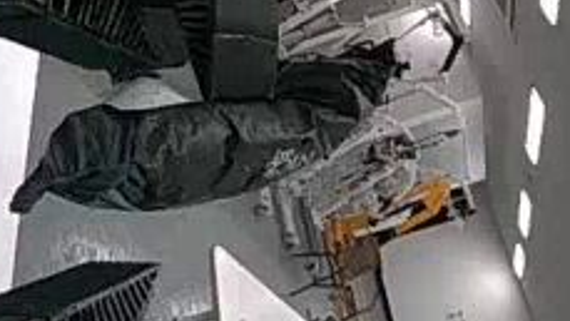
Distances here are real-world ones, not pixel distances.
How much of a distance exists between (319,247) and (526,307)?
14.116ft

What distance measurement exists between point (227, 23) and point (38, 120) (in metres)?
2.006

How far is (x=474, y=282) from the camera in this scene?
8.163 metres

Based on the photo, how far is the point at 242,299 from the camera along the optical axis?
1.267 m

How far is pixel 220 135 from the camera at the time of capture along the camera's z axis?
171 millimetres

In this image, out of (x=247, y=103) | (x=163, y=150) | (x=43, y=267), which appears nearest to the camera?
(x=163, y=150)

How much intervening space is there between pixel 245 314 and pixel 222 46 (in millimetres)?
1133

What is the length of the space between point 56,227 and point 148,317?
1.955 ft

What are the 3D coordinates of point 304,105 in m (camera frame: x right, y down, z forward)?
(0.008, -0.021, 0.204)

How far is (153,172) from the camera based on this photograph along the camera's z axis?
150 mm

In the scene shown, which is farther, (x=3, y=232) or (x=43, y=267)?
(x=43, y=267)

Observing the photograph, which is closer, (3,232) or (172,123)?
(172,123)

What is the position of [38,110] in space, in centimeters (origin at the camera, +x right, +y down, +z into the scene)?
(-87.2, -17.8, 202.1)

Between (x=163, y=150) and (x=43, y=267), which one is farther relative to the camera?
(x=43, y=267)

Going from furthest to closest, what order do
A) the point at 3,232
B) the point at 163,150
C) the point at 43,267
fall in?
the point at 43,267
the point at 3,232
the point at 163,150

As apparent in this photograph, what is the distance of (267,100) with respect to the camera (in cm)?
19.7

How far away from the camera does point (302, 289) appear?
438.1 centimetres

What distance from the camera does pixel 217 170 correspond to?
0.172 meters

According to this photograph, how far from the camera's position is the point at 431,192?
6.324m

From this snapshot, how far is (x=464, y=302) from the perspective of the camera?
8149mm

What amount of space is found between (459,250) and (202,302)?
6.315m

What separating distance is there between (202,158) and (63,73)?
2292 mm

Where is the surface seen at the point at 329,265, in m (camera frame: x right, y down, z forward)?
(0.466, 1.067, 5.503)
